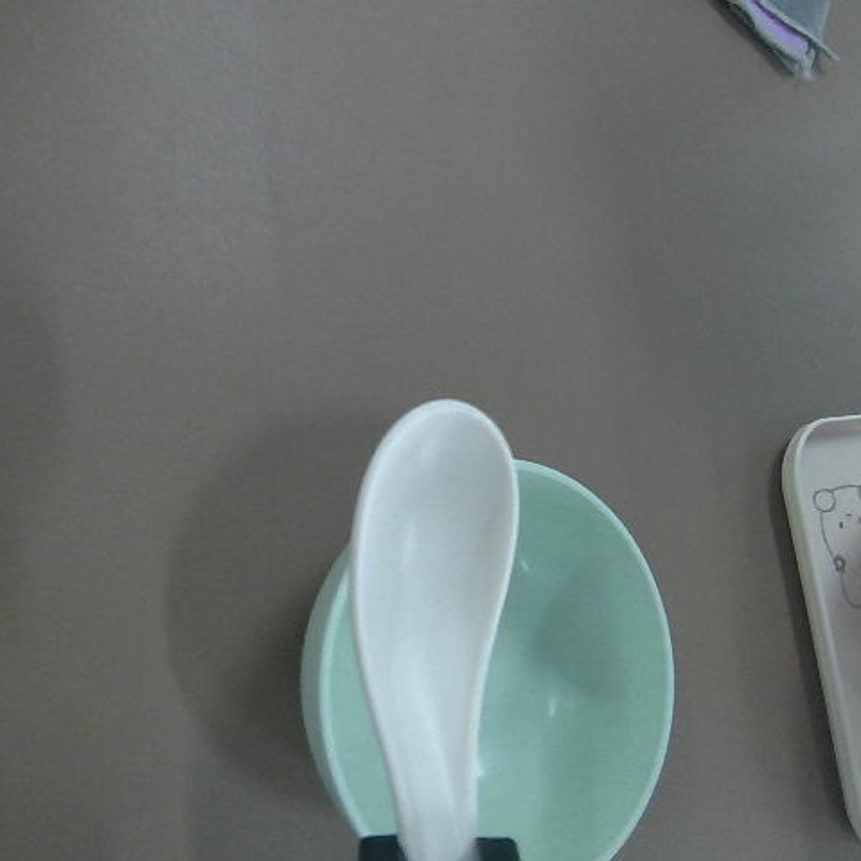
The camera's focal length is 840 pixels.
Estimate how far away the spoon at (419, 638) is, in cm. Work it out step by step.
True size ≈ 8.5 cm
Endpoints: (395, 818), (452, 401)
Size in the image = √((452 - 395)² + (818 - 401)²) = 421 px
Depth = focal length × true size / size in the image = 840 × 8.5 / 421 = 17.0 cm
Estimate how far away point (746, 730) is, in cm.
38.0
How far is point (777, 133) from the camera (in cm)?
47.5
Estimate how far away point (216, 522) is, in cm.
27.7
